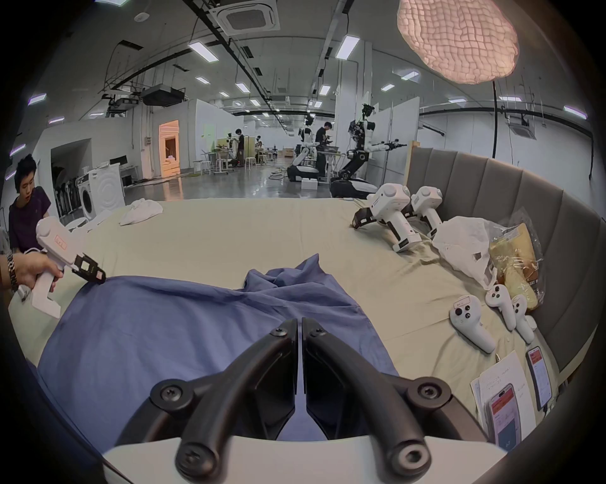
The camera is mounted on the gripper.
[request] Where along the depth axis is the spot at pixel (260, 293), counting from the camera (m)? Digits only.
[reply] 0.277
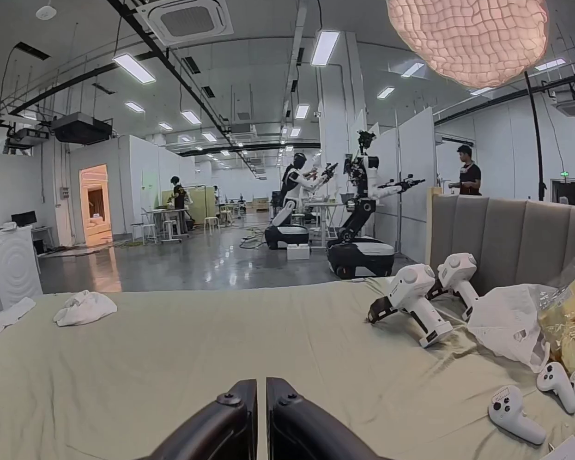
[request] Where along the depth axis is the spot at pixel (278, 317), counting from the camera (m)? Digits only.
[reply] 0.741
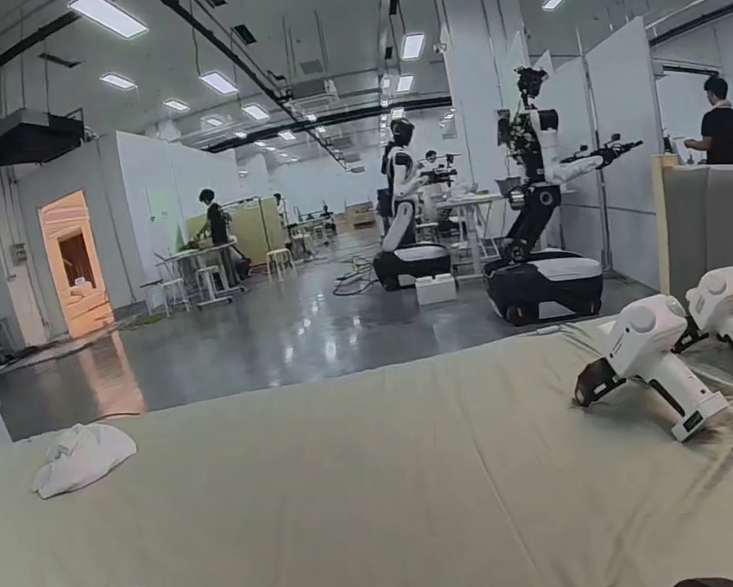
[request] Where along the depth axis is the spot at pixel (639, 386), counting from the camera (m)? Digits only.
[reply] 0.649
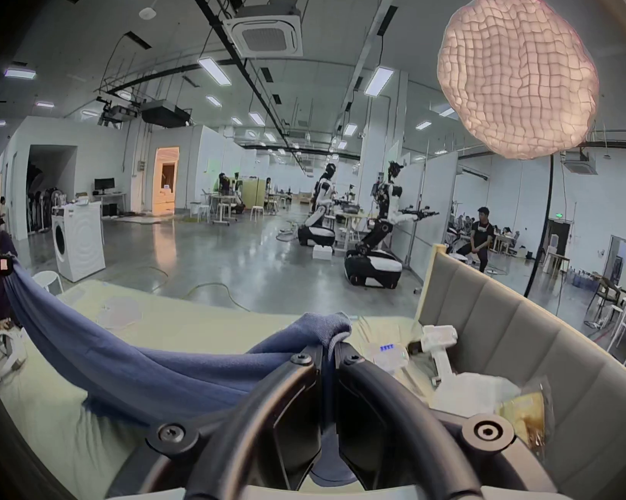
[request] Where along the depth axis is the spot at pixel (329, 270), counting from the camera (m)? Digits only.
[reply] 2.973
